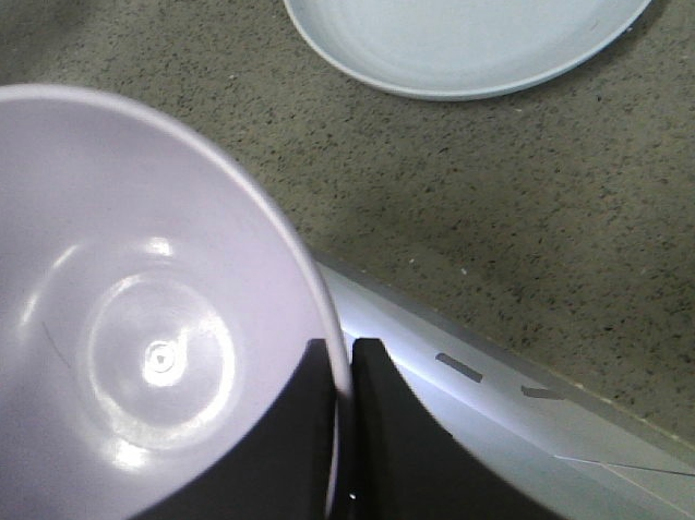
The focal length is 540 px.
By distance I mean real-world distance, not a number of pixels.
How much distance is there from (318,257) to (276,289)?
0.500 feet

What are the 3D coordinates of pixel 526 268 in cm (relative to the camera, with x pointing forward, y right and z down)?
(25.4, 8.4, 0.4)

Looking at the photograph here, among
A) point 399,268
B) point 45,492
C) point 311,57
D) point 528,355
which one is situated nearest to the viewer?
point 45,492

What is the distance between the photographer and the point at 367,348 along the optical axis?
10.9 centimetres

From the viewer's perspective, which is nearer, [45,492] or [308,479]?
[308,479]

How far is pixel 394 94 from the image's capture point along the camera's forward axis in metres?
0.30

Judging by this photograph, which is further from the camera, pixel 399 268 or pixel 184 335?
pixel 399 268

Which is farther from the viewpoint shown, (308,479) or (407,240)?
(407,240)

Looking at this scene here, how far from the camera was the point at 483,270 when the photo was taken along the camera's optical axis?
25.9 cm

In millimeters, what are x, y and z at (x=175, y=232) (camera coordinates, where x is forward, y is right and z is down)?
(143, -46, -7)

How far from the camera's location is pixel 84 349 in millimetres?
158

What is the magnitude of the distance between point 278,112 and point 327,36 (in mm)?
52

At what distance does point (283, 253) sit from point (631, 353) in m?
0.18

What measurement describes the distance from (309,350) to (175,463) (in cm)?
7.2

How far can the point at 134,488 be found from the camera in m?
0.15

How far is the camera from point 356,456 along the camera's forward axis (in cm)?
9.7

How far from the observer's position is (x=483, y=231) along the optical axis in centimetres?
26.5

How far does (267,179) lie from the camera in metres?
0.30

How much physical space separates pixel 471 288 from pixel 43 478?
185 mm

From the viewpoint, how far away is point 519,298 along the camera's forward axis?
0.25 m

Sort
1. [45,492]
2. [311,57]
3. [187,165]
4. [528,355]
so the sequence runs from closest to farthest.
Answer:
1. [187,165]
2. [45,492]
3. [528,355]
4. [311,57]

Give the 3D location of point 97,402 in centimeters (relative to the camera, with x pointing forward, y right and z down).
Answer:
(15.7, -7.2, 4.1)

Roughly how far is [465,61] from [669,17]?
4.25 inches
